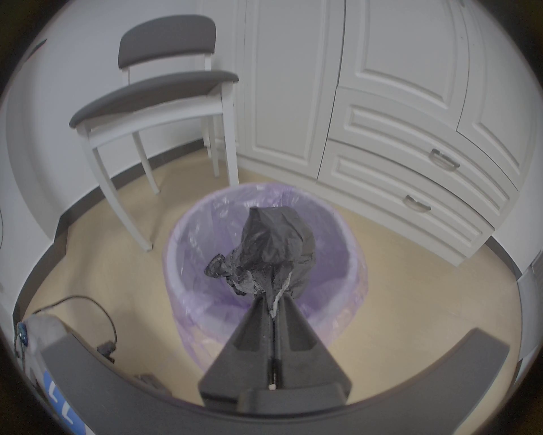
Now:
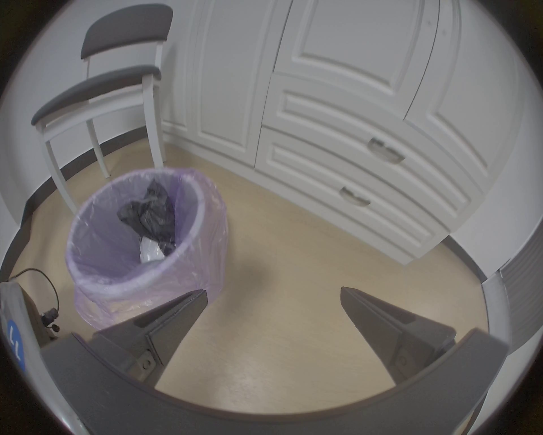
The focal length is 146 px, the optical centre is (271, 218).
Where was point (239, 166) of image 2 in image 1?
[299, 179]
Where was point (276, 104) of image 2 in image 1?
[342, 118]
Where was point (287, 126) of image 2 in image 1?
[354, 139]
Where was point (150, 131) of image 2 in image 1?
[230, 143]
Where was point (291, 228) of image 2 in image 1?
[361, 237]
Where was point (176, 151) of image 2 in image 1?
[226, 166]
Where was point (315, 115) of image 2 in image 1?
[382, 128]
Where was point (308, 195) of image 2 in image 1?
[372, 204]
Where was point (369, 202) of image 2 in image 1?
[430, 208]
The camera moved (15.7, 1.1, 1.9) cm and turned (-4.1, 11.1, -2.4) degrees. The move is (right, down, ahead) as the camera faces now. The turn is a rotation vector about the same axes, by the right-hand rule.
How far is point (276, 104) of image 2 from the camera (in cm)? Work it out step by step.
Same point in image 1: (342, 118)
Lens distortion: too large to triangulate
Depth by eye ≈ 39.7 cm
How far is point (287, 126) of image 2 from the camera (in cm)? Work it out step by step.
Same point in image 1: (354, 139)
Lens distortion: too large to triangulate
Depth by eye ≈ 42.9 cm
